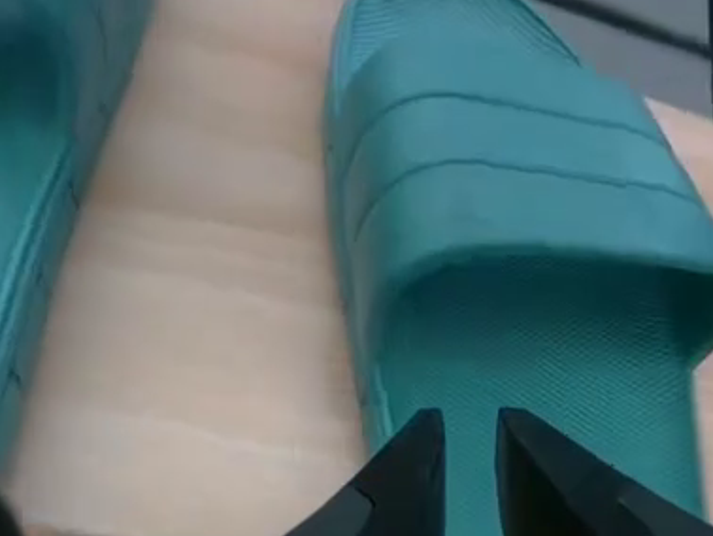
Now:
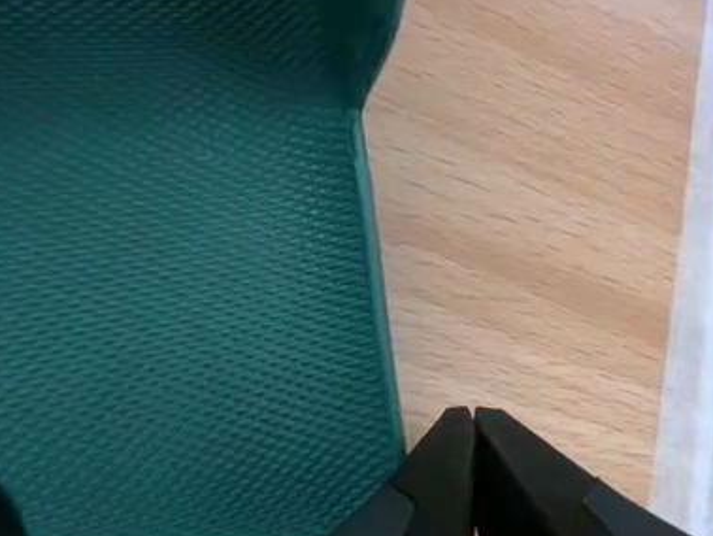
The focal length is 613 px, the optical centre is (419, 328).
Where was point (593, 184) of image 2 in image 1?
hidden
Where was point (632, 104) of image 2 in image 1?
out of view
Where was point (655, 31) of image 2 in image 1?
out of view
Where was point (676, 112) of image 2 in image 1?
out of view
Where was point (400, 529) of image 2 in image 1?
on the gripper
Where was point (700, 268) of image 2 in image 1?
out of view
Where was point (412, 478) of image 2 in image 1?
on the gripper
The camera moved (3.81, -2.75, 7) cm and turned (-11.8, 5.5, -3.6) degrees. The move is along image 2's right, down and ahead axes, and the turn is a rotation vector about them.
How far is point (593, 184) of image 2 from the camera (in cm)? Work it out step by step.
In image 1: hidden, so can't triangulate
Depth ≈ 14.4 cm
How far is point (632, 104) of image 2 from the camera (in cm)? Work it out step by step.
In image 1: out of view, so can't triangulate
Depth ≈ 15.0 cm
